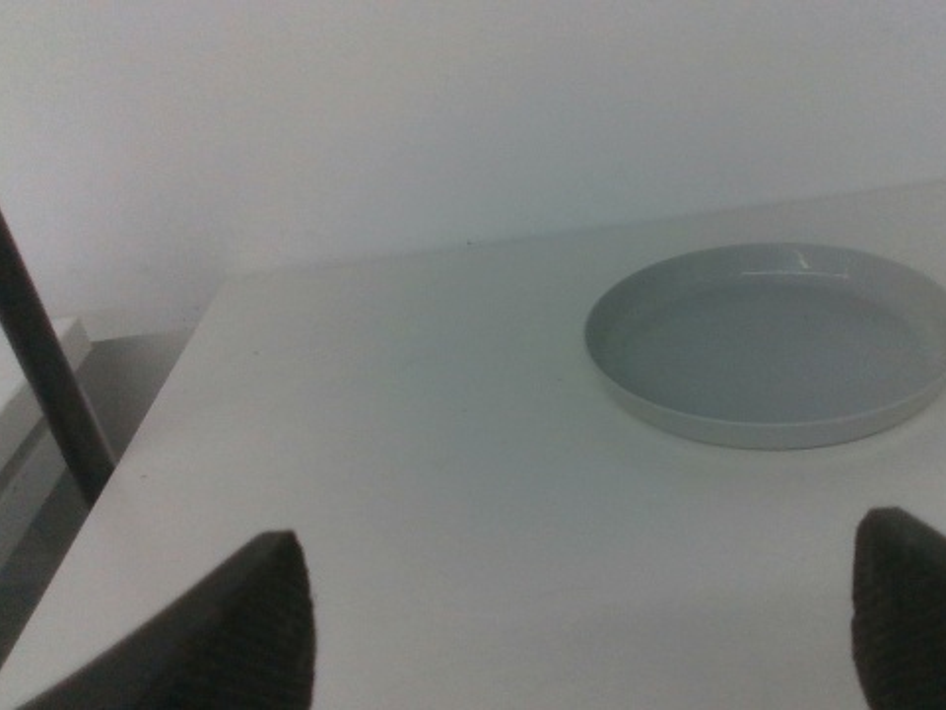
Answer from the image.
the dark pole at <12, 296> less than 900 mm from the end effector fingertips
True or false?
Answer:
True
